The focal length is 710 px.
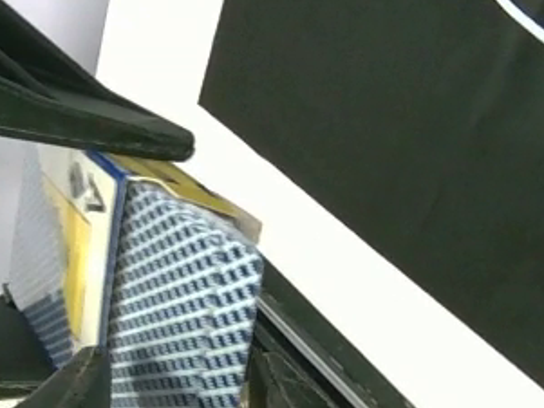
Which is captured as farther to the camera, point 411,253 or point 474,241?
point 411,253

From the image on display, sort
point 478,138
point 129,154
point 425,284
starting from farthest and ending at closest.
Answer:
1. point 425,284
2. point 478,138
3. point 129,154

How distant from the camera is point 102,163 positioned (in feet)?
0.53

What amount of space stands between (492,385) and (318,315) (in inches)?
4.85

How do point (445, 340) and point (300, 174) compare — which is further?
point (300, 174)

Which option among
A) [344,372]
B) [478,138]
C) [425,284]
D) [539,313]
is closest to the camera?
[539,313]

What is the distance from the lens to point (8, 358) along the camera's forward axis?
18.9 cm

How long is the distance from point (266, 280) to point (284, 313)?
26mm

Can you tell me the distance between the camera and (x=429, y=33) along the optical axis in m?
0.37

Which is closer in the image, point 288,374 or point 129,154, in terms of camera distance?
point 288,374

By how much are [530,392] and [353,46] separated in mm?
204

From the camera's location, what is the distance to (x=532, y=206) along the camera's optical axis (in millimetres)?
329

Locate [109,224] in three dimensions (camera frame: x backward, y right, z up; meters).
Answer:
(-0.156, -0.036, -0.005)

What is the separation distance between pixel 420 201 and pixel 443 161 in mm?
24

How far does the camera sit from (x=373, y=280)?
40.4cm

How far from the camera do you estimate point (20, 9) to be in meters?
0.63

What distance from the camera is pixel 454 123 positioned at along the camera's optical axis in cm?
36.1

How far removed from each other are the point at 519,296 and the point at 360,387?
12.0cm

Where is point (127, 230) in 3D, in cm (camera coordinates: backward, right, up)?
(-15.4, -3.2, -0.6)

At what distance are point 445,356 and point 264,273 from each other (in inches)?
5.85

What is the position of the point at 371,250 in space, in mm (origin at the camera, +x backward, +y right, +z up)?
(-405, 55, -26)

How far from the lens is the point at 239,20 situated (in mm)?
488

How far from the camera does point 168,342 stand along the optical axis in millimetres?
142
